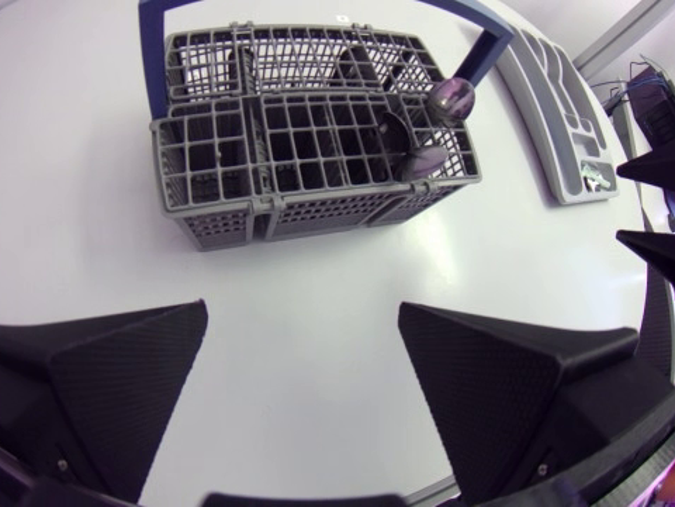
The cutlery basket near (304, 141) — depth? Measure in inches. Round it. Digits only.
8
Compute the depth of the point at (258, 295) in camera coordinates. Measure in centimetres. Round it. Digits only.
27
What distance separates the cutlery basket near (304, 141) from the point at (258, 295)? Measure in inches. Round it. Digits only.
6
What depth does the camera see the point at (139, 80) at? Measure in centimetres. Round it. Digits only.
27
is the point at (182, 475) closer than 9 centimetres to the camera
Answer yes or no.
no
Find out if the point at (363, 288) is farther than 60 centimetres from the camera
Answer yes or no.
no
